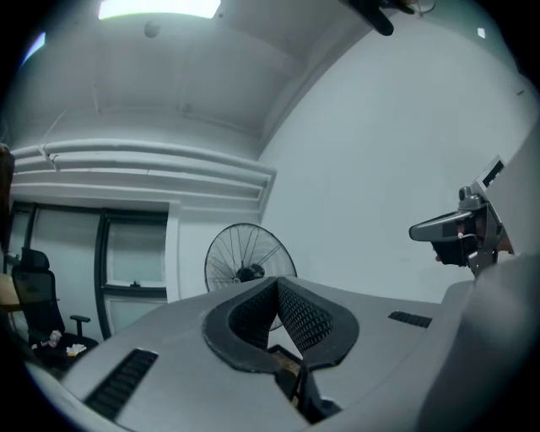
camera depth of the spot at pixel (x=173, y=186) (m):
1.137
lens-to-spot at pixel (x=327, y=152) distance (m):
0.831
true distance the spot at pixel (x=234, y=137) to the spot at pixel (x=327, y=152) (m):
1.503
Euclidean distance the spot at pixel (x=272, y=121) to the spot at pixel (x=159, y=207) (m):
1.951
depth reading for the spot at pixel (x=365, y=239) (m):
0.599
